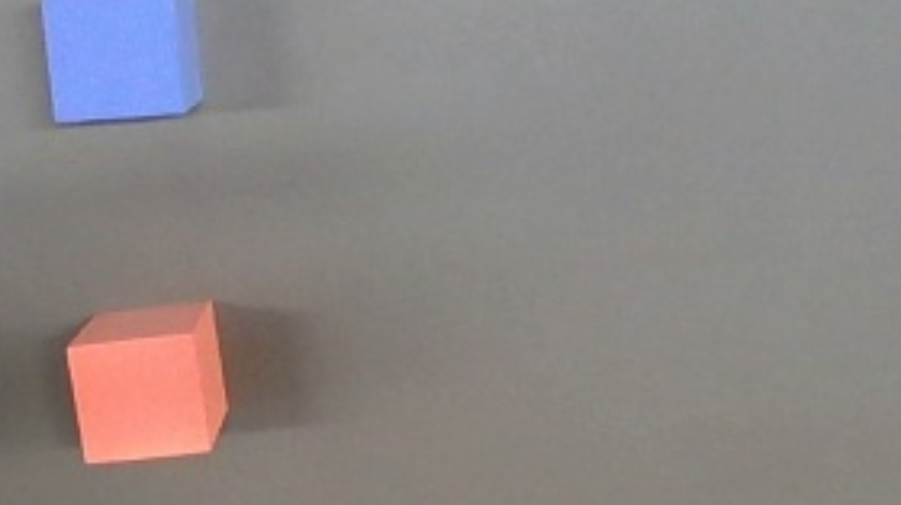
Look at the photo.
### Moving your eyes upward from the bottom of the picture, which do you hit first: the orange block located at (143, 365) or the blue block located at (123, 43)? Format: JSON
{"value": "the orange block"}

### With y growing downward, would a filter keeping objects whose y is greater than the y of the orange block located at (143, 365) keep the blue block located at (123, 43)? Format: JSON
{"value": "no"}

